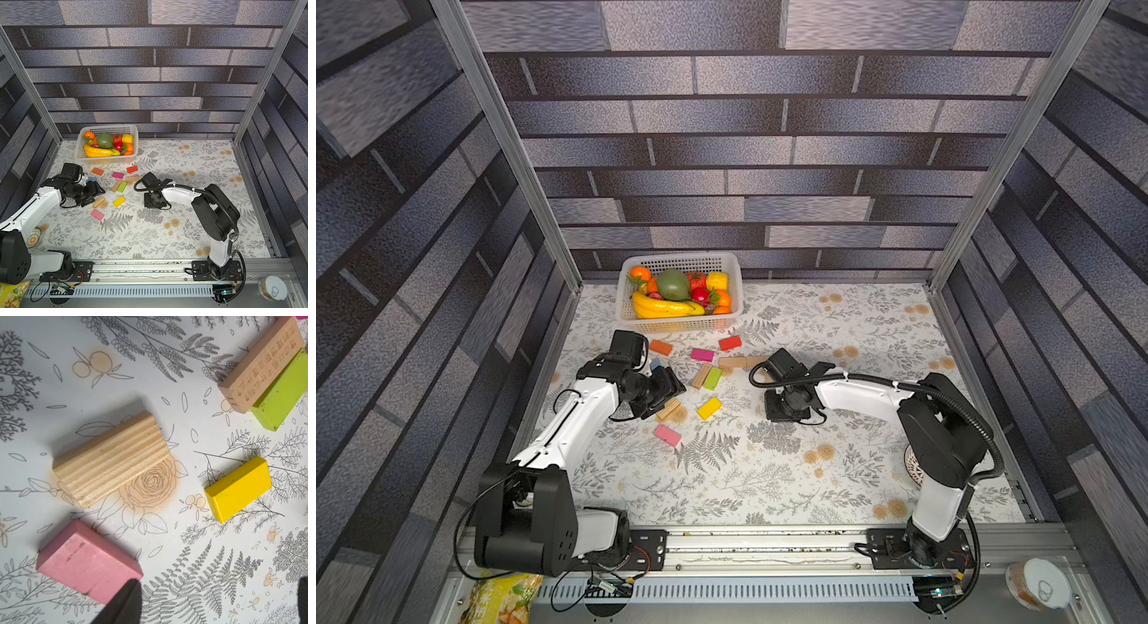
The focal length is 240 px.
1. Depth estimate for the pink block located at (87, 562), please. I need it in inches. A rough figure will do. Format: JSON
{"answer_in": 7}
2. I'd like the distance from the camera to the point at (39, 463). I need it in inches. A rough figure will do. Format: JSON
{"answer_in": 6}
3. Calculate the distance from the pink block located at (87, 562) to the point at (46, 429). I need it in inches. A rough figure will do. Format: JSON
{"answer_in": 3}
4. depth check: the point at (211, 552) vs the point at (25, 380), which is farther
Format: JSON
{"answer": "point at (211, 552)"}
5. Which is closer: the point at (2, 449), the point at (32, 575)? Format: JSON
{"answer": "point at (2, 449)"}
